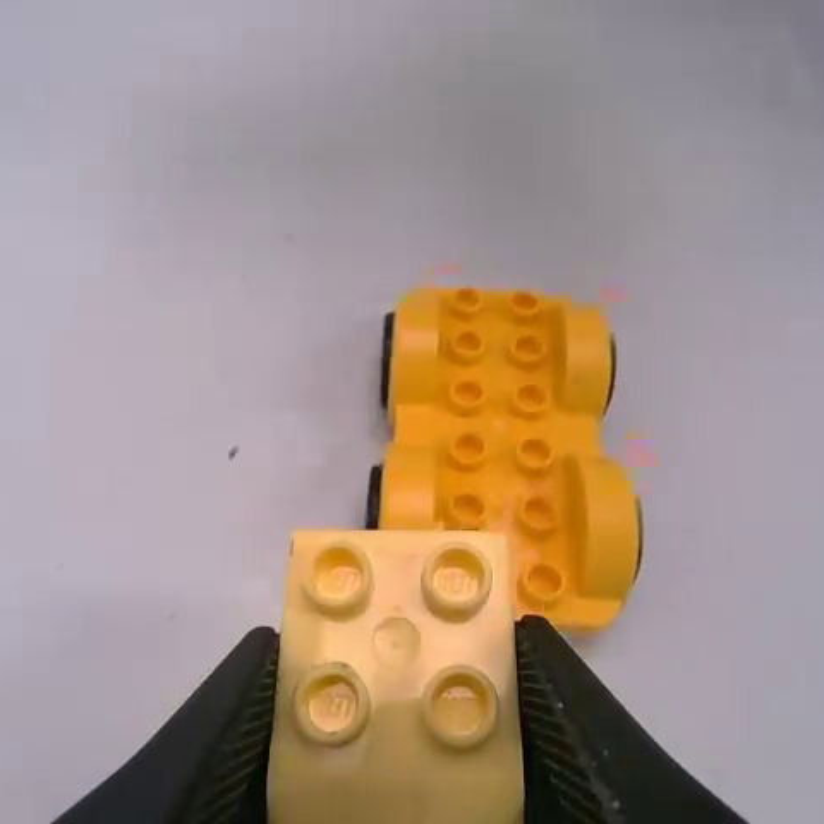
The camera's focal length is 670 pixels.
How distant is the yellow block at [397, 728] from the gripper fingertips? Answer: 1.3 centimeters
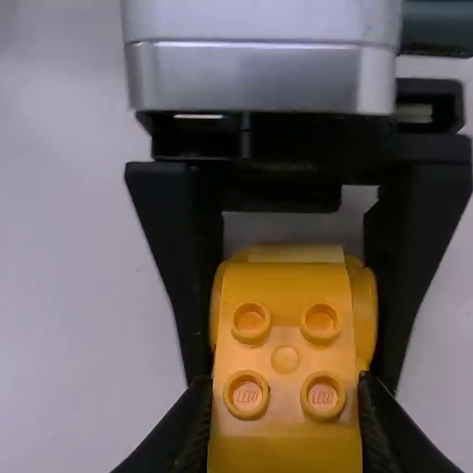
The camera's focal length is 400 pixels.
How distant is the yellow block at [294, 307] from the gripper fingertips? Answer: 2.2 centimeters
